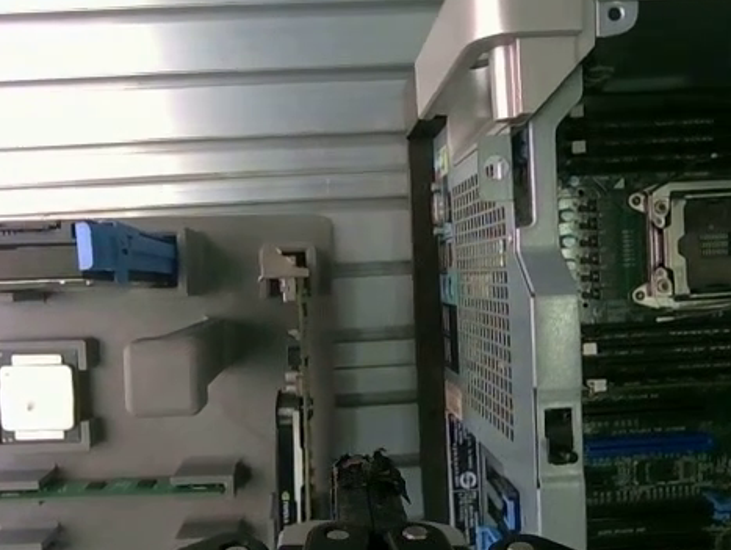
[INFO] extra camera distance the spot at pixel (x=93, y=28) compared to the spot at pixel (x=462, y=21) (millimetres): 142
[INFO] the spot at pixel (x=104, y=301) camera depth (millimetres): 361
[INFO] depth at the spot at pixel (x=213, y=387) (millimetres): 367
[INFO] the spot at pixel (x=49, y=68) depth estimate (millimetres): 367
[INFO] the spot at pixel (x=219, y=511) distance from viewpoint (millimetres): 365
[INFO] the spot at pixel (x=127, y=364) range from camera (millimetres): 226
